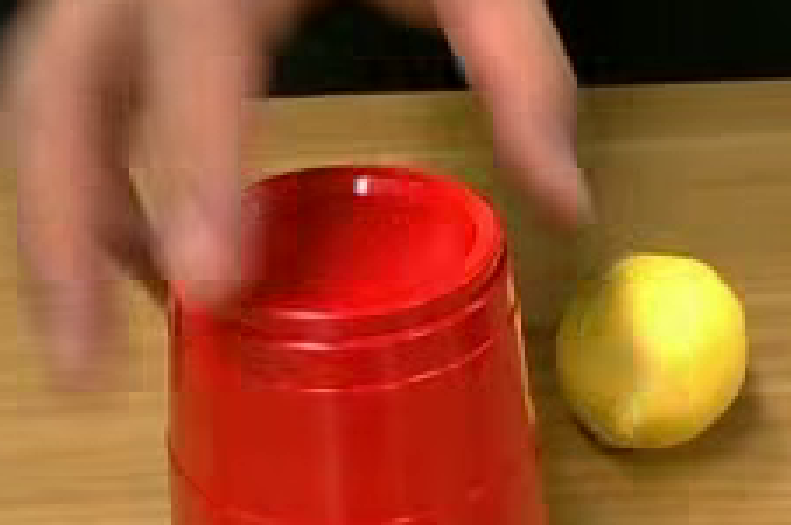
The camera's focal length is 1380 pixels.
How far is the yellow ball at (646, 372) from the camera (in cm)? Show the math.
True size: about 5.3 cm
Edges: (629, 448), (675, 254)
Apparent size = sqrt((675 - 629)^2 + (448 - 254)^2) = 199 px
Depth = focal length * true size / apparent size = 1380 * 5.3 / 199 = 36.8 cm
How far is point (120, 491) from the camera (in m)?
0.375
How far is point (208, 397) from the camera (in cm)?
25.6
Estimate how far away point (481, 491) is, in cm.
26.1
